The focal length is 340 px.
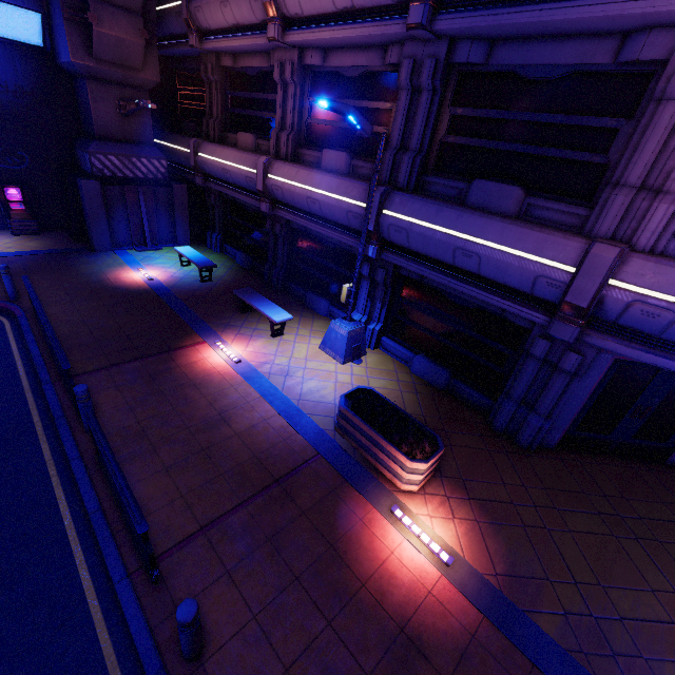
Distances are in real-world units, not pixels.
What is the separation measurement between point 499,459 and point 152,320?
10.2 m

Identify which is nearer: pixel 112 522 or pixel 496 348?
pixel 112 522

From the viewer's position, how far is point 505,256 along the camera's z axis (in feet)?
21.3

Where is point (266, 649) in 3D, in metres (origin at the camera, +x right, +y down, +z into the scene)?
(-0.88, 3.85, 4.16)

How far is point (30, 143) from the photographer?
14.1 meters

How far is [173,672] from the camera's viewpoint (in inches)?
152

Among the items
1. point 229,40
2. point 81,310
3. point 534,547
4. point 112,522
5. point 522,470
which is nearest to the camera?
point 112,522

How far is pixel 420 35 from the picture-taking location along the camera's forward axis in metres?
7.02

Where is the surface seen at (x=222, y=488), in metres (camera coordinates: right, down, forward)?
(-2.02, 2.65, 5.90)

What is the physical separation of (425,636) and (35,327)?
11.2m

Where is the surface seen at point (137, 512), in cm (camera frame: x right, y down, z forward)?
(-242, 212, 409)

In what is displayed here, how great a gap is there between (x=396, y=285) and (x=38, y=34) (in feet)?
54.3

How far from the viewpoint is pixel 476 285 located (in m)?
7.43

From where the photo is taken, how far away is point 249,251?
50.1 ft

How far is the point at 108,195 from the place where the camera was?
45.0ft

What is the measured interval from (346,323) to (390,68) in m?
6.52

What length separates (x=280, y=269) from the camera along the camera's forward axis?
13258mm

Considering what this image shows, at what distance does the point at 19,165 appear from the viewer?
14.2 meters

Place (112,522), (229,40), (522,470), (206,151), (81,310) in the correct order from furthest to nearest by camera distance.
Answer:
(206,151)
(229,40)
(81,310)
(522,470)
(112,522)

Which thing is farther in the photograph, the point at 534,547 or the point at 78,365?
the point at 78,365

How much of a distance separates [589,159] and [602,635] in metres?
7.71

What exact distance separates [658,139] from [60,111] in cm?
2011

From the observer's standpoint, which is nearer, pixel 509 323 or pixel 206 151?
pixel 509 323
